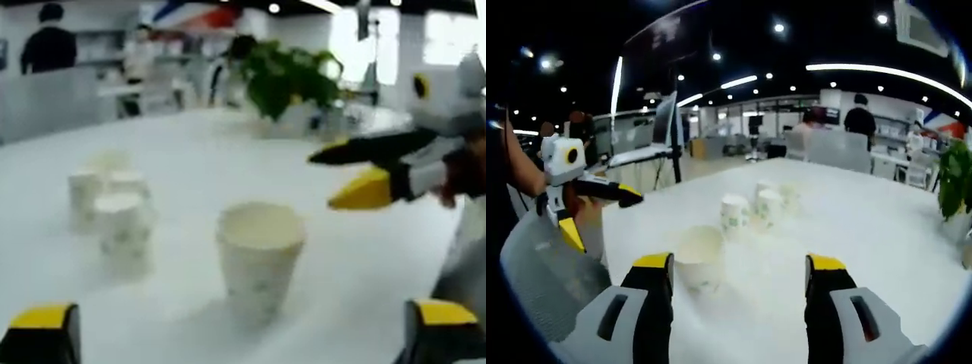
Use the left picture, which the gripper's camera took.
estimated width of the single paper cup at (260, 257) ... 61 millimetres
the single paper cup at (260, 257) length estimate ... 89 millimetres
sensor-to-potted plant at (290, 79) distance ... 768 millimetres
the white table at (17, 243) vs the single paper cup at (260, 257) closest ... the single paper cup
